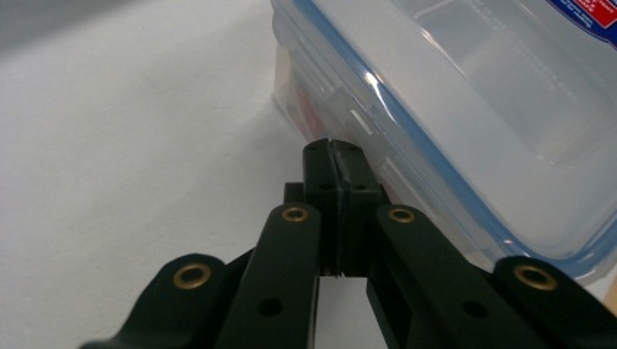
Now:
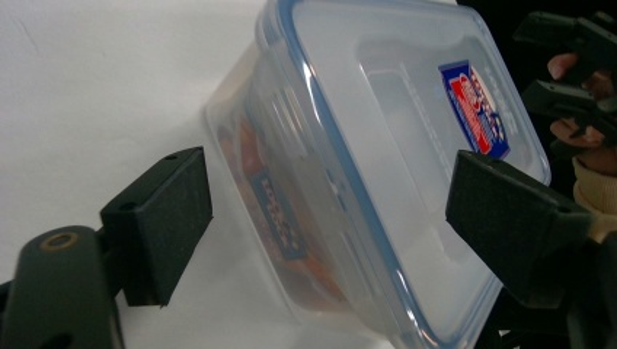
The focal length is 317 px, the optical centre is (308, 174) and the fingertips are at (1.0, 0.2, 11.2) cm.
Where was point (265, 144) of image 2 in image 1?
[313, 100]
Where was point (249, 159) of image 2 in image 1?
[312, 120]
